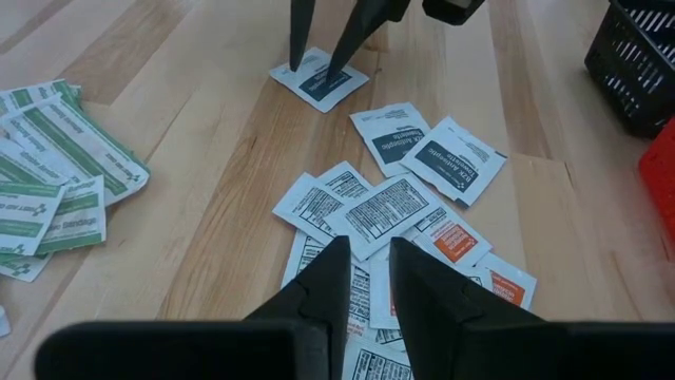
Q: Taking depth into account, what's the distance between the spot at (513, 30) and the spot at (367, 75)? Measure in meters.
A: 0.170
Q: Taking depth into account, what's the distance between the spot at (532, 39) and the spot at (456, 156)? Measure in meters.
A: 0.186
Q: Taking depth into account, what's the distance between the spot at (224, 53) and the spot at (502, 151)? Measure in meters.
A: 0.214
Q: How far does the camera sit from the spot at (224, 53)? Measure in meters.
A: 0.260
Q: Which sits closer to the camera, the spot at (513, 30) or the spot at (367, 75), in this frame?
A: spot at (367, 75)
Q: Work out which of the spot at (117, 270) and the spot at (502, 151) is closer to the camera.
A: spot at (117, 270)
Q: Depth reading at the spot at (456, 156)? Measure in meters.
A: 0.221
Q: is the spot at (532, 39) further away than 0.5 meters from cam
Reply YES or NO.
A: NO
